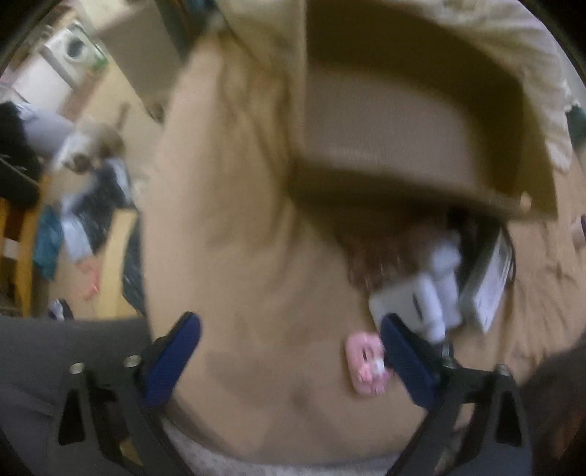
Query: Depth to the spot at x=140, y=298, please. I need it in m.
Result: 0.48
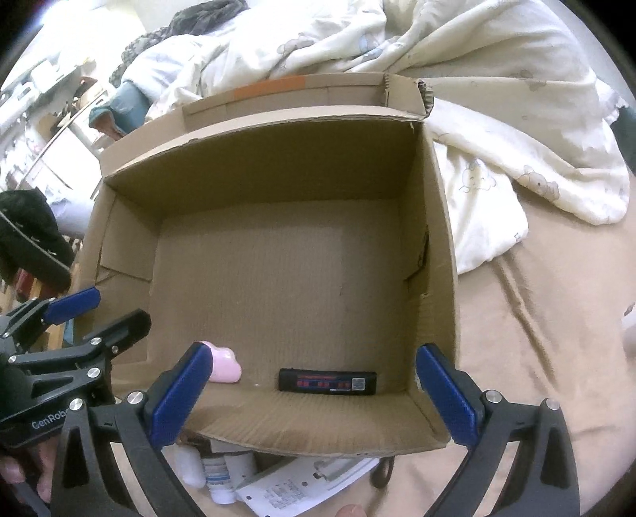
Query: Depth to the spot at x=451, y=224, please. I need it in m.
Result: 0.21
